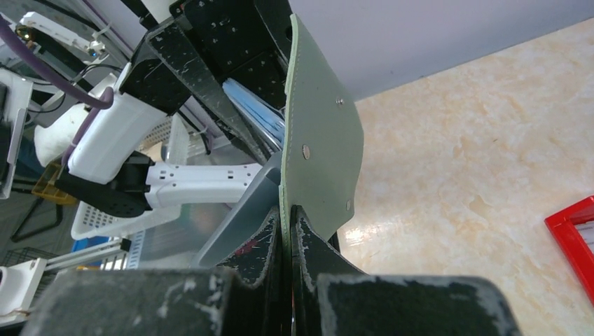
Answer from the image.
Between the spot at (478, 239) and the spot at (441, 33), which is further from where the shot was taken? The spot at (441, 33)
What distance is the spot at (543, 92) from the camera at? No need to be exact. 552 mm
Give the depth of the spot at (540, 160) relative to the camera. No need to be exact. 493 mm
What's the distance between the spot at (218, 87) and the spot at (478, 239)? No need to be exact. 464 mm
From the camera, how far is the spot at (461, 183)? No need to be exact. 525 mm
How much more remote from the camera is the spot at (16, 230) than the spot at (218, 87)? No need to be exact. 2369 mm
